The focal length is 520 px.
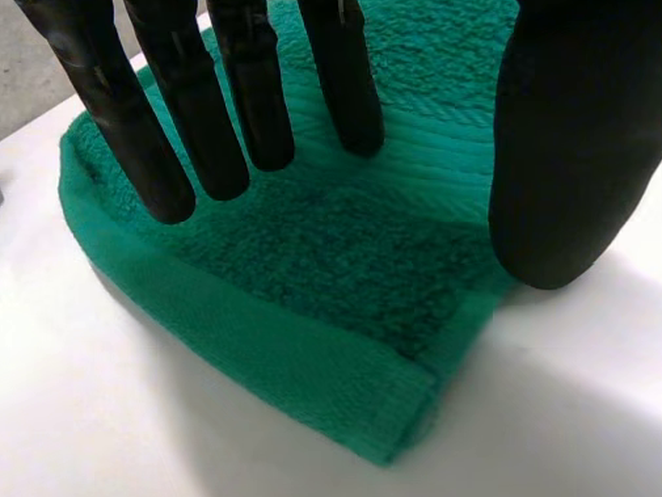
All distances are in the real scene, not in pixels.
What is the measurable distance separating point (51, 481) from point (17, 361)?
0.202 ft

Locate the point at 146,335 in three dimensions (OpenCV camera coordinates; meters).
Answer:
(-0.056, 0.026, 0.155)

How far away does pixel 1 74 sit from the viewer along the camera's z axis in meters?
0.502

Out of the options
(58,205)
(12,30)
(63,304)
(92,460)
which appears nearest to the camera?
(92,460)

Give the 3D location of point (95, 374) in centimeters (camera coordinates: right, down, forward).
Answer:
(-6.8, 3.7, 14.8)

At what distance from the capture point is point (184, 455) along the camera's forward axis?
0.379 feet

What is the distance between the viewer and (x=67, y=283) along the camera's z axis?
195mm

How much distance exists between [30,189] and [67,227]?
0.305ft

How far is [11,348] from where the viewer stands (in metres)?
0.174

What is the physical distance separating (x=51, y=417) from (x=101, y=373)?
0.055ft

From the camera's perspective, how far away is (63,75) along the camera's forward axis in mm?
534

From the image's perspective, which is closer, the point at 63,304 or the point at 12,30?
the point at 63,304

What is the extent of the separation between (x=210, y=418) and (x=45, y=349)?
78 millimetres

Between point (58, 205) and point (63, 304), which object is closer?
point (63, 304)

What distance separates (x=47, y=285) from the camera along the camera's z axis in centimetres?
20.0

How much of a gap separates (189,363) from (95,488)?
0.037 metres

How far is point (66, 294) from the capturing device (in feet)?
0.621

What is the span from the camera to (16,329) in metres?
0.182

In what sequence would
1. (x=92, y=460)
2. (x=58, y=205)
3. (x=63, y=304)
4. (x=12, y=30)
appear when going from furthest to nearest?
(x=12, y=30)
(x=58, y=205)
(x=63, y=304)
(x=92, y=460)

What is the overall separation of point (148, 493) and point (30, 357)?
0.270 ft

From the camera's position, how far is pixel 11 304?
7.82 inches

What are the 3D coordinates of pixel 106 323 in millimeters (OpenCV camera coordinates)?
(-73, 24, 166)
